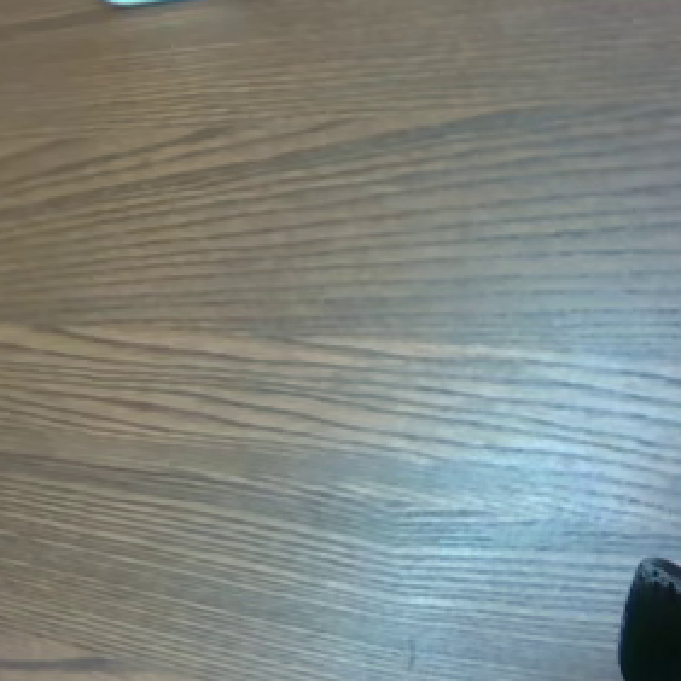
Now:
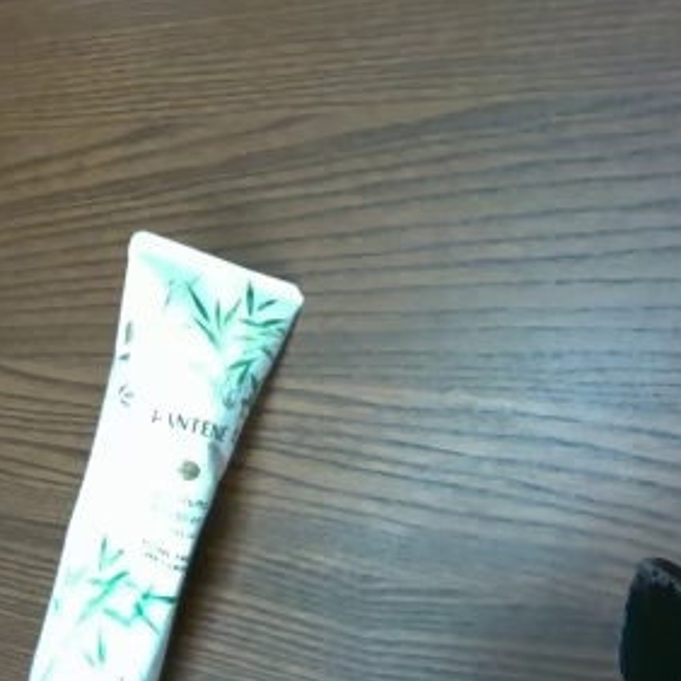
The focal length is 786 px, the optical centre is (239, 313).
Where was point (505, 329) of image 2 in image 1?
[517, 292]
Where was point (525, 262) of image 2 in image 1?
[533, 237]
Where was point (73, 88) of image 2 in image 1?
[140, 97]
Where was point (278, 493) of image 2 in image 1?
[317, 434]
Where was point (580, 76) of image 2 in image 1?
[580, 87]
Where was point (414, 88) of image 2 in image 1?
[439, 97]
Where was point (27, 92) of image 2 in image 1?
[99, 101]
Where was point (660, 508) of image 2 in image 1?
[649, 436]
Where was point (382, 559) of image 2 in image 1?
[410, 486]
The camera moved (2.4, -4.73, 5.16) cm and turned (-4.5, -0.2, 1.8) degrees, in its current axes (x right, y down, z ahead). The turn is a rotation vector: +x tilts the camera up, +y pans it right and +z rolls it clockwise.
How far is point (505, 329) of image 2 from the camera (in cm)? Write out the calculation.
Same point in image 1: (517, 292)
Lens distortion: small
With the camera's turn undone = (517, 292) rotated by (4.5, 0.2, -1.8) degrees = (520, 221)
Shift in y = 221 - 329 = -108 px
Pixels from centre = 221 - 313 = -92 px
Depth = (focal length * move down - pixels from centre * move ahead) / shift = (786 * (-4.73) - (-92) * 5.16) / (-108) = (-3717.78 - (-474.72)) / (-108) = -3243.06 / (-108) = 30.0 cm
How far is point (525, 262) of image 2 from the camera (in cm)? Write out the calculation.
Same point in image 1: (533, 237)
Lens distortion: small
With the camera's turn undone = (533, 237) rotated by (4.5, 0.2, -1.8) degrees = (536, 165)
Shift in y = 165 - 262 = -97 px
Pixels from centre = 165 - 313 = -148 px
Depth = (focal length * move down - pixels from centre * move ahead) / shift = (786 * (-4.73) - (-148) * 5.16) / (-97) = (-3717.78 - (-763.68)) / (-97) = -2954.1 / (-97) = 30.5 cm
